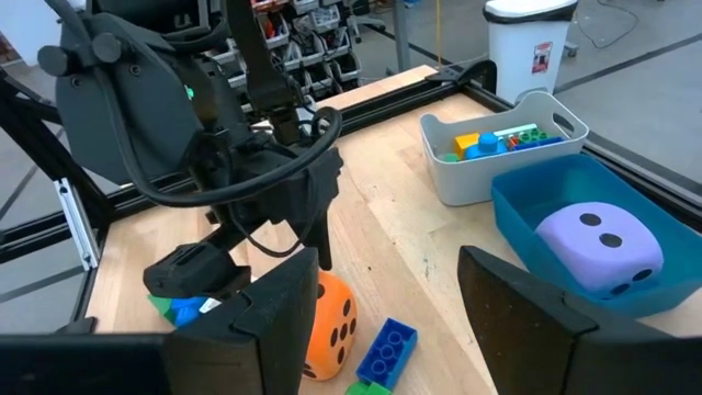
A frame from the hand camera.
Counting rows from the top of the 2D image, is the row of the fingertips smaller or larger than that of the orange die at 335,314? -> smaller
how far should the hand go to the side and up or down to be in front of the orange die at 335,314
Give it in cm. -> left by 2.7cm, down by 15.7cm
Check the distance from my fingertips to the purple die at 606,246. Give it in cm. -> 28.8cm
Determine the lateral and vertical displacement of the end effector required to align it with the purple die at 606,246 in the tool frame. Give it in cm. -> right by 21.0cm, down by 9.0cm
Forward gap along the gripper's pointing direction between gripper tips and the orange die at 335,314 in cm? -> 17.0cm
